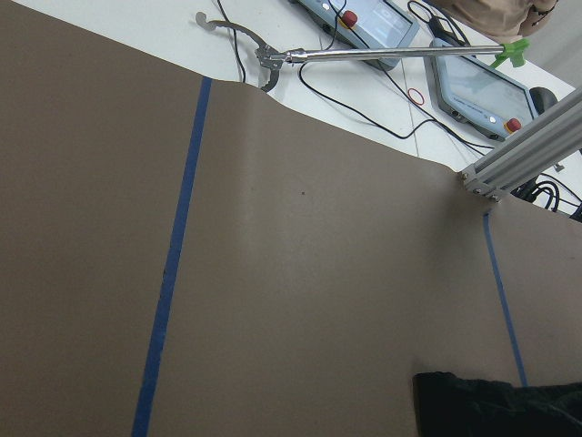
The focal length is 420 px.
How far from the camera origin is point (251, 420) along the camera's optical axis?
0.320 metres

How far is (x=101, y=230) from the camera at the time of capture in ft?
1.098

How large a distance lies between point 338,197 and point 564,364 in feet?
1.133

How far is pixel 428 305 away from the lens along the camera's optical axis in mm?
456

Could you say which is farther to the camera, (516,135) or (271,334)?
(516,135)

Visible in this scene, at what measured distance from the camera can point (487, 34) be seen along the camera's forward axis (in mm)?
1328

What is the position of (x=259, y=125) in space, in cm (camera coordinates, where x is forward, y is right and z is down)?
(46.8, -3.5, -10.6)

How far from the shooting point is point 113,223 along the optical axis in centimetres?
34.2

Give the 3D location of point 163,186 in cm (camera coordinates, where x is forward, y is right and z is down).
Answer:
(37.9, -11.5, -3.1)

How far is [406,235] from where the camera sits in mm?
492

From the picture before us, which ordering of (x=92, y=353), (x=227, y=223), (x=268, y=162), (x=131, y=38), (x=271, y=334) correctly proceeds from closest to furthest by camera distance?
(x=92, y=353), (x=271, y=334), (x=227, y=223), (x=268, y=162), (x=131, y=38)

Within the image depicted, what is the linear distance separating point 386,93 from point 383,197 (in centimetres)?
38.5

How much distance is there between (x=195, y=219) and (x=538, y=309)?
0.449 metres

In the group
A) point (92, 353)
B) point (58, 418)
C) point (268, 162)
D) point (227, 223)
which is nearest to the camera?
point (58, 418)

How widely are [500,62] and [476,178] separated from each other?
60.2 cm

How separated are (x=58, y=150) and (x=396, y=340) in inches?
13.77

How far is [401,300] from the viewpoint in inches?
17.40

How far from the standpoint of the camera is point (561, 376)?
1.637 feet

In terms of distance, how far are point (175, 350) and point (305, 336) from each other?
0.371 ft

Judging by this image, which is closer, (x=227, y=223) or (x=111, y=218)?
(x=111, y=218)

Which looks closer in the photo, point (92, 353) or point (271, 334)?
point (92, 353)

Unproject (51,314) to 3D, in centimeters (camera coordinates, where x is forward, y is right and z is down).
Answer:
(29.2, -16.6, 6.5)

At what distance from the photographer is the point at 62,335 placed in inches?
11.38
